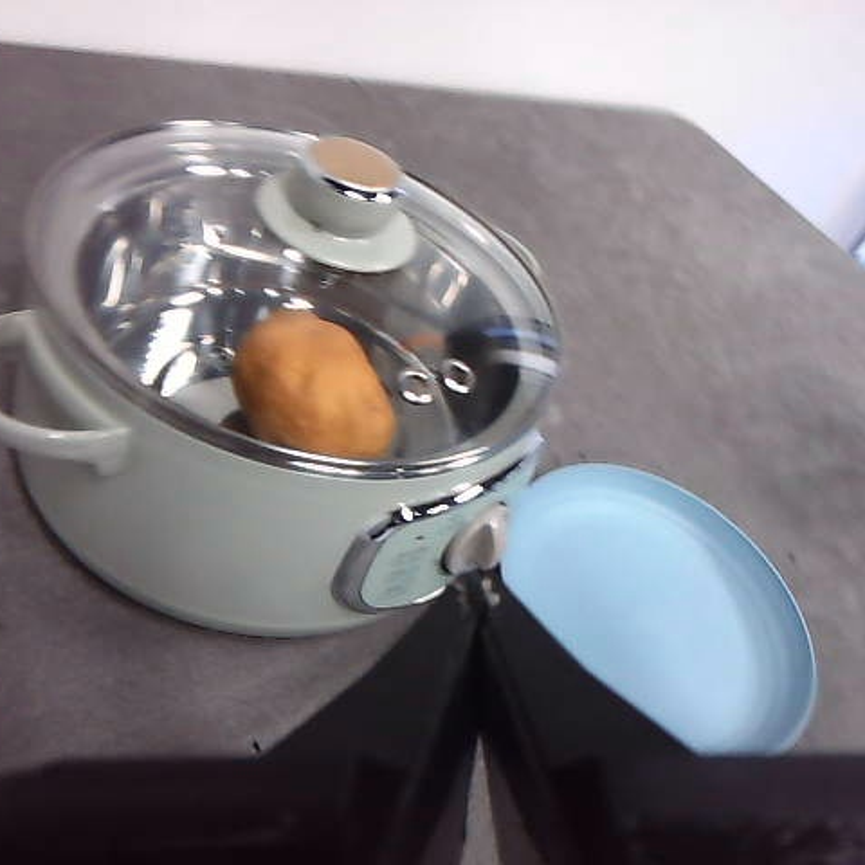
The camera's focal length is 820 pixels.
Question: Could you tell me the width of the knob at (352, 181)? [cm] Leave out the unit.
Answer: 5.8

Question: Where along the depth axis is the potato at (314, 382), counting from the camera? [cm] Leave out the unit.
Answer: 37.1

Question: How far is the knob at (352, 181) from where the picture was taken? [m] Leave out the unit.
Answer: 0.332

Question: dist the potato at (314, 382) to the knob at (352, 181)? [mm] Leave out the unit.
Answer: 92

